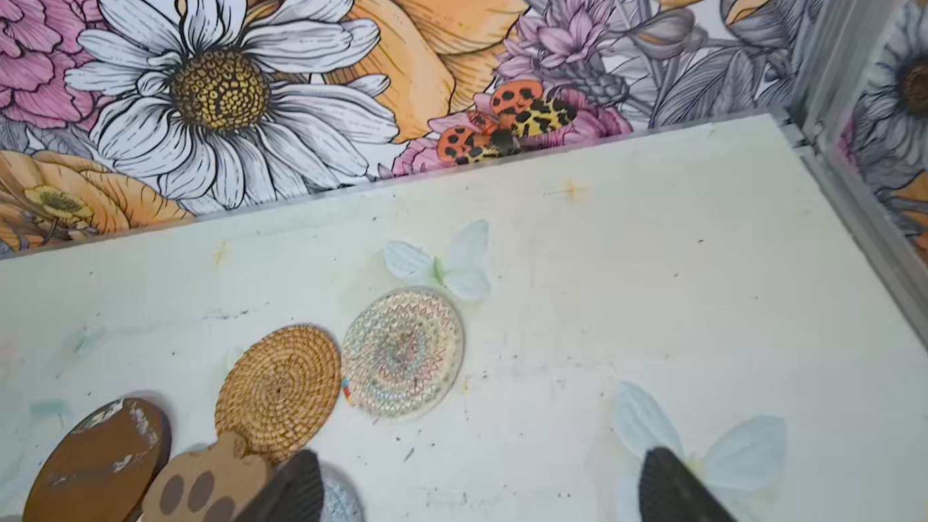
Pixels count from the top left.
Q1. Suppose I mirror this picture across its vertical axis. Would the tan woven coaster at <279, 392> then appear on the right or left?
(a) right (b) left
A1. (a) right

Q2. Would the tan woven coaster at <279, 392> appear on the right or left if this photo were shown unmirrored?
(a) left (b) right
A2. (a) left

